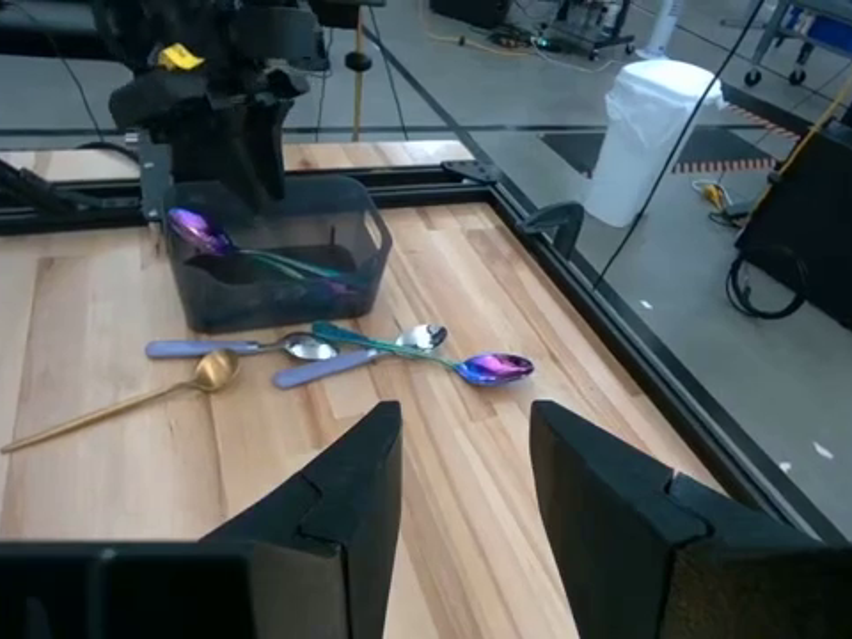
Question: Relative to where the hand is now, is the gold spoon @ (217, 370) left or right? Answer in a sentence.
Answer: To line up with the gold spoon @ (217, 370), the gripper must shift left.

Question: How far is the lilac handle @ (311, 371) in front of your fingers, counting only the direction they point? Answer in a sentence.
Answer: Along the tool axis, the lilac handle @ (311, 371) sits beyond the tool tip by 14.3 inches.

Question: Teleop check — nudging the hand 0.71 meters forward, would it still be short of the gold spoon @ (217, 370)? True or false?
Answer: False

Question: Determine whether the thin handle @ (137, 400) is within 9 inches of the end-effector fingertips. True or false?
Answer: False

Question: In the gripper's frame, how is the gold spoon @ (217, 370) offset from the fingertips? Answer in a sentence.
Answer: Measured from the fingertips in the gripper's own frame, the gold spoon @ (217, 370) lies 7.1 inches to the left, 5.9 inches down and 13.3 inches forward.

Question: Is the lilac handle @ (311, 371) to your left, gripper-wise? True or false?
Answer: True

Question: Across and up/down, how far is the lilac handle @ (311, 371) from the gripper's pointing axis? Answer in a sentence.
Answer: The sideways and vertical offset from the gripper's axis to the lilac handle @ (311, 371) is 4.3 inches to the left and 6.4 inches down.

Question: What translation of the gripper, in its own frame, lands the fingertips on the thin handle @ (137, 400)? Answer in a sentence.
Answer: Using the gripper's own axes, the move from the fingertips to the thin handle @ (137, 400) is 9.4 inches to the left, 6.4 inches down and 12.2 inches forward.

